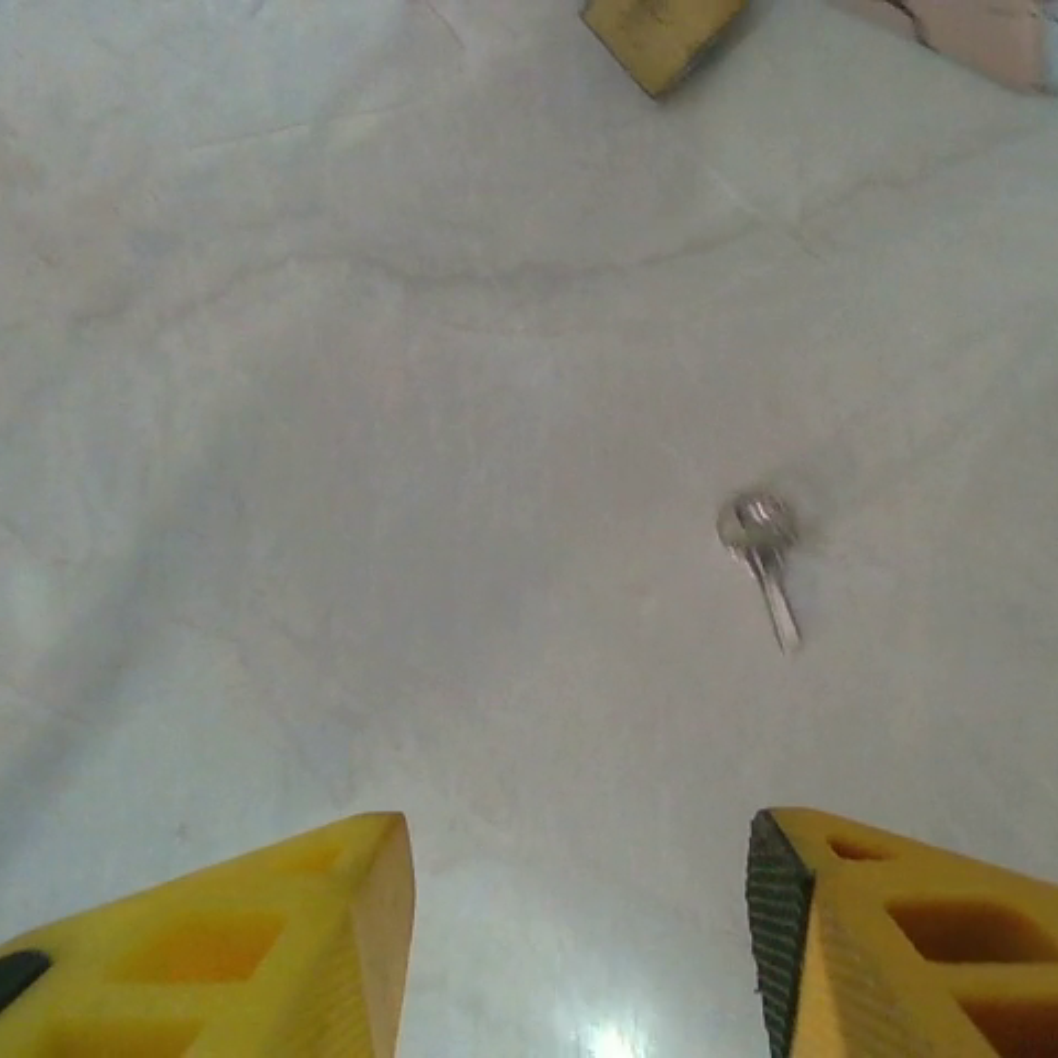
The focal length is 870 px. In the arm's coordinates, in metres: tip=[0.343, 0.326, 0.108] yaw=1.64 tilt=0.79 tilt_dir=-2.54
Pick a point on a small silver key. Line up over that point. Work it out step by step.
Small silver key: pixel (757, 523)
Spot straight below the gripper: (791, 786)
Offset right in the picture ≈ -0.003 m
Offset up in the picture ≈ 0.054 m
Picture right, in the arm's axes = (cos(yaw), sin(yaw)) = (cos(1.64), sin(1.64)) = (-0.069, 0.998)
Picture up, in the arm's axes = (-sin(yaw), cos(yaw)) = (-0.998, -0.069)
Move = offset right * picture right + offset up * picture up = -0.003 * (-0.069, 0.998) + 0.054 * (-0.998, -0.069) = (-0.054, -0.007) m
Target = tip + move = (0.343, 0.326) + (-0.054, -0.007) = (0.289, 0.319) m
Distance to move = sqrt((-0.054)^2 + (-0.007)^2) = 0.054 m
Lined up already (within 0.02 m)? 0.054 >= 0.02, so no
